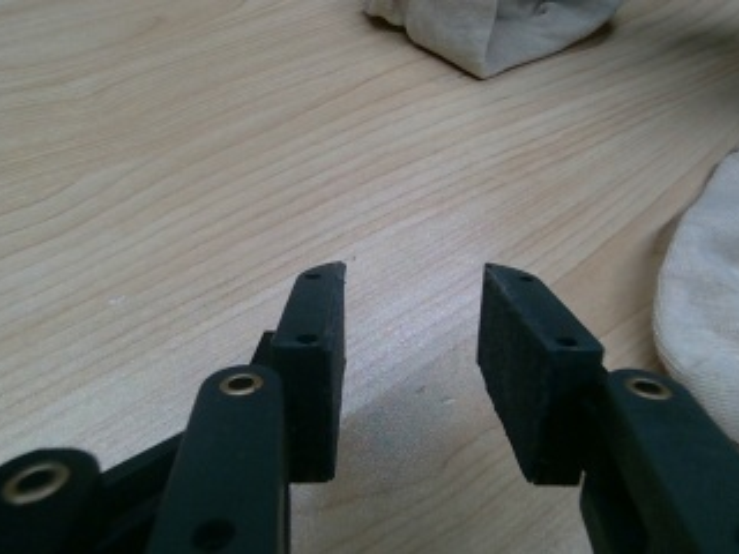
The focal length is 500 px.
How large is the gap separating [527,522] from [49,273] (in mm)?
141

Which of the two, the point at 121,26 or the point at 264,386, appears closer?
the point at 264,386

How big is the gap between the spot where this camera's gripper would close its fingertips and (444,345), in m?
0.025

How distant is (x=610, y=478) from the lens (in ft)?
0.218

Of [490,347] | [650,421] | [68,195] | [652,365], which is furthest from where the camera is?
[68,195]

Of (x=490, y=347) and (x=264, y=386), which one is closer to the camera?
(x=264, y=386)

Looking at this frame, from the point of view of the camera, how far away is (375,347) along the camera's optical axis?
13.1cm

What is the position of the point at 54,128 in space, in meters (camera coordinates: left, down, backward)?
(0.115, -0.055, -0.180)

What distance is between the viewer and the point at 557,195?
0.551 feet

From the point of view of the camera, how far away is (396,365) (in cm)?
12.8

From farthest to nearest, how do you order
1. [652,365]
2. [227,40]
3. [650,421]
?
[227,40]
[652,365]
[650,421]

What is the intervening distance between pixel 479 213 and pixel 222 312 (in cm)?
8.5

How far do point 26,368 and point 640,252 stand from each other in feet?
0.573

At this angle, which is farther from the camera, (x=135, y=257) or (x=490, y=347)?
(x=135, y=257)

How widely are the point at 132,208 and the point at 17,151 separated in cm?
5.5

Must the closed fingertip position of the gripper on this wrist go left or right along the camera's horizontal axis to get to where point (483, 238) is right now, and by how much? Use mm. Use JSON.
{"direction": "right", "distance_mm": 26}

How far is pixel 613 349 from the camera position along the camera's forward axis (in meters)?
0.133

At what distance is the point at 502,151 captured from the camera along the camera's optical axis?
0.591 feet

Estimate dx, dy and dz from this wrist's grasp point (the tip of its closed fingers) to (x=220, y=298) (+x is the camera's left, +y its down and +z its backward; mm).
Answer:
(50, 0, -26)

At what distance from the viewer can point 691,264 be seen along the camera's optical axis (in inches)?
5.43

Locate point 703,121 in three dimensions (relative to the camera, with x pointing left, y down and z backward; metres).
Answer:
(-0.130, -0.061, -0.195)

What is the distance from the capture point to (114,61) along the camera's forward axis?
0.208 m

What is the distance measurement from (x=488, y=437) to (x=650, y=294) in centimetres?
6.8

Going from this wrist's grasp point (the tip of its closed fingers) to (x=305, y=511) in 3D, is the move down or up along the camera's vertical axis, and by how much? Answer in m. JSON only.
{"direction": "down", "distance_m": 0.044}

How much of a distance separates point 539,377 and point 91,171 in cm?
15.9

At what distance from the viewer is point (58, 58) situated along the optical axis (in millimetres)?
208

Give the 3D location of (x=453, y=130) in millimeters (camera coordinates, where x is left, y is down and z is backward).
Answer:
(-31, -55, -187)
